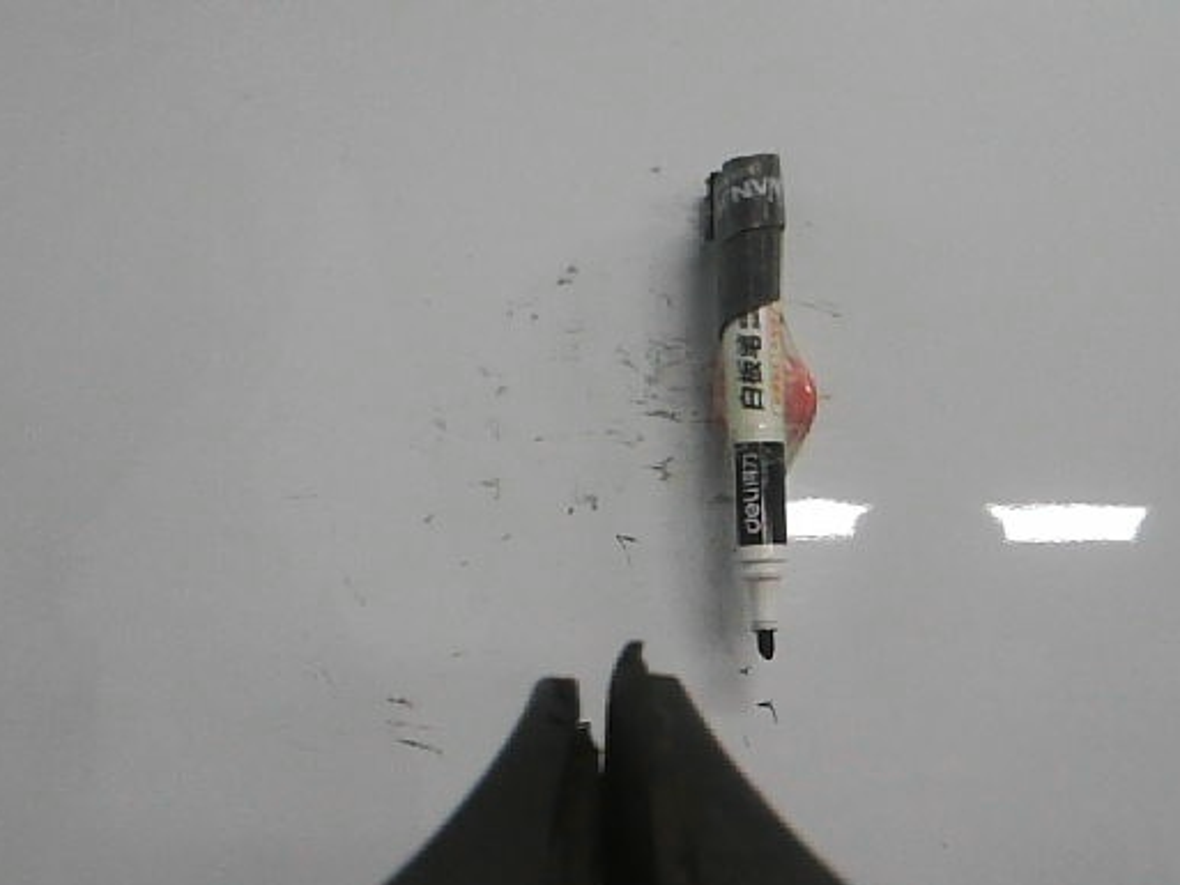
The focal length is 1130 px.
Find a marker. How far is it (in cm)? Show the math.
Pixel: (746, 205)
Endpoints: (743, 157), (757, 647)
Size in the image = sqrt((757 - 743)^2 + (647 - 157)^2) = 490 px
Physical size ≈ 13.5 cm
Depth = focal length * physical size / size in the image = 1130 * 13.5 / 490 = 31.1 cm
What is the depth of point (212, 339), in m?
0.340
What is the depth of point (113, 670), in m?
0.334
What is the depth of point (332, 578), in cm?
33.3
